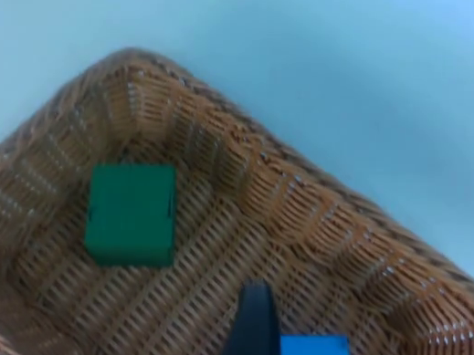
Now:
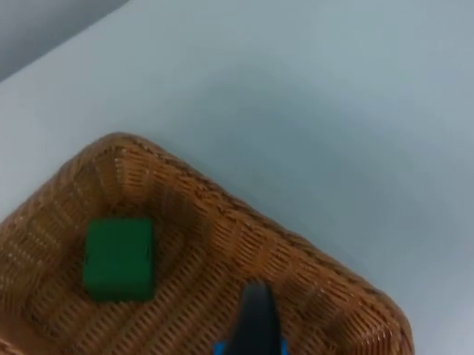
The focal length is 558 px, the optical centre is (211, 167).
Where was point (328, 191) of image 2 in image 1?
[392, 137]
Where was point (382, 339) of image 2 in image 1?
[467, 337]
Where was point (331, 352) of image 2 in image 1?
[392, 345]
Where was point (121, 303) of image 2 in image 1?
[131, 268]
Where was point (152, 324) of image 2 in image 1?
[169, 297]
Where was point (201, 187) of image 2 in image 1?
[240, 127]
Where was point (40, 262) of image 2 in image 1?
[32, 211]
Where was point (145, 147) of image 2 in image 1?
[168, 69]
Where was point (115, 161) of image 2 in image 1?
[128, 86]
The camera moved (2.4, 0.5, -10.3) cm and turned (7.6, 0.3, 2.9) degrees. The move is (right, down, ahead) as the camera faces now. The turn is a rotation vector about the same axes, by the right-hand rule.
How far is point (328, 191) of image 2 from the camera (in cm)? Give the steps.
Same point in image 1: (392, 137)
Lens distortion: small
Without the rotation = (392, 137) rotated by (-7.6, -0.3, -2.9) degrees = (389, 202)
Disparity in x = 389 - 328 = 61 px
Pixels from centre = 389 - 211 = 178 px
Depth = (focal length · move right - pixels from centre · move ahead) / disparity = (558 · 2.4 - 178 · (-10.3)) / 61 = (1339.2 - (-1833.4)) / 61 = 3172.6 / 61 = 52.0 cm
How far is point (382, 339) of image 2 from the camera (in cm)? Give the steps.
Same point in image 1: (467, 337)
Lens distortion: small
Without the rotation = (467, 337) rotated by (-7.6, -0.3, -2.9) degrees = (487, 407)
Disparity in x = 487 - 382 = 105 px
Pixels from centre = 487 - 211 = 276 px
Depth = (focal length · move right - pixels from centre · move ahead) / disparity = (558 · 2.4 - 276 · (-10.3)) / 105 = (1339.2 - (-2842.8)) / 105 = 4182 / 105 = 39.8 cm
